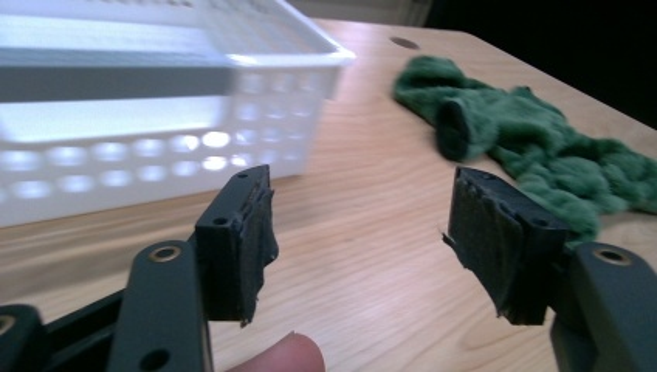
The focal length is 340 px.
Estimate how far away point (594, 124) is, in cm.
44.3
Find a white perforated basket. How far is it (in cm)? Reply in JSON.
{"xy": [163, 93], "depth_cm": 12.7}
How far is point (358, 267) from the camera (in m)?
0.173
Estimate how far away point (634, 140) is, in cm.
43.4
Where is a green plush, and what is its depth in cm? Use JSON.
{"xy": [583, 174], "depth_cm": 26.5}
